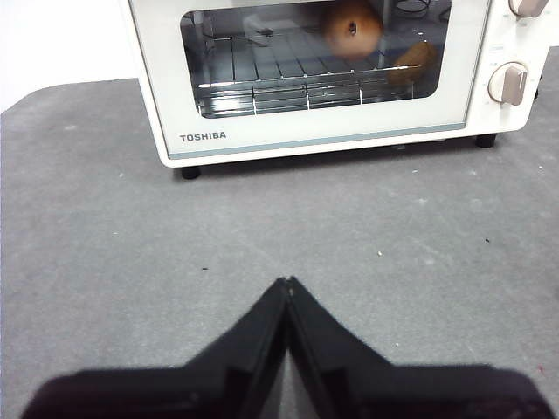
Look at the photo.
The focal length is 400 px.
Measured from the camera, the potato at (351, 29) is thirty-four centimetres away.
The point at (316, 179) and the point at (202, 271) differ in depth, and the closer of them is the point at (202, 271).
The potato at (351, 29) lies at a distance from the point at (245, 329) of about thirty-two centimetres.
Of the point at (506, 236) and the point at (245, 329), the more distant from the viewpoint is the point at (506, 236).
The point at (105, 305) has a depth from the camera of twenty-eight centimetres.
